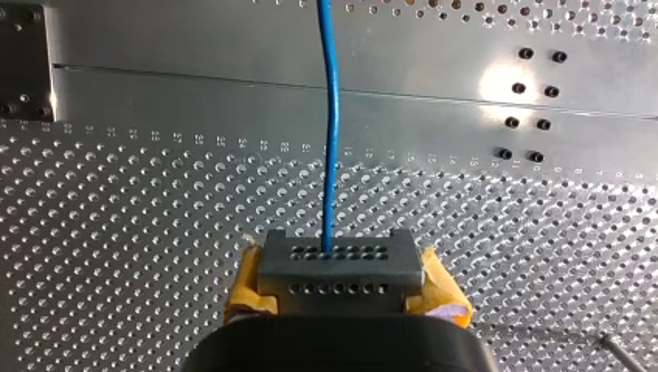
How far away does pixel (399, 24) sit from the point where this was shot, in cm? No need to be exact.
41
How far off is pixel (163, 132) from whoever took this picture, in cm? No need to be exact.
43
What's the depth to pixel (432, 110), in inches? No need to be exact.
17
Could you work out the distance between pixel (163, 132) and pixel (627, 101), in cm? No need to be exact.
43
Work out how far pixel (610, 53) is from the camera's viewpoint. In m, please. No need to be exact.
0.41
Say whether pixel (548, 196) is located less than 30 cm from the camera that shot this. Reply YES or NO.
NO
